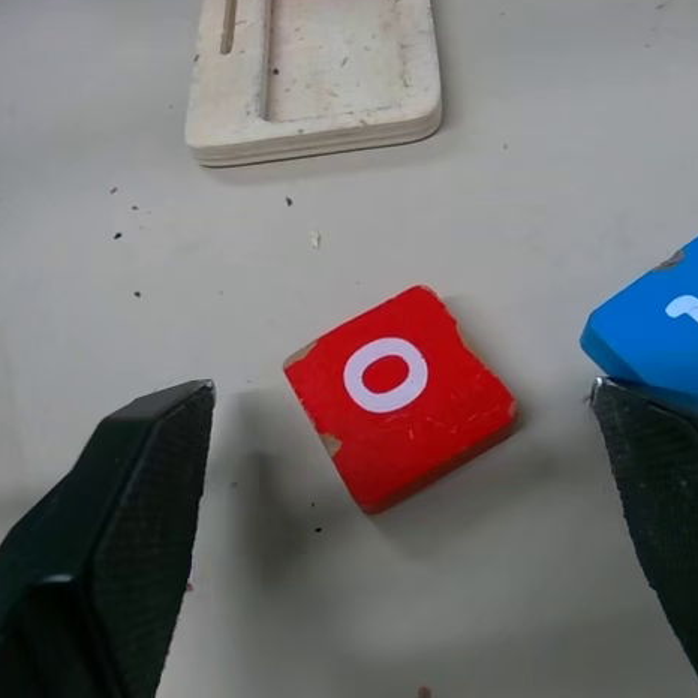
Question: Could you estimate how far the top red block is from the camera?
Answer: about 10.7 cm

Question: The top red block width?
Answer: about 3.2 cm

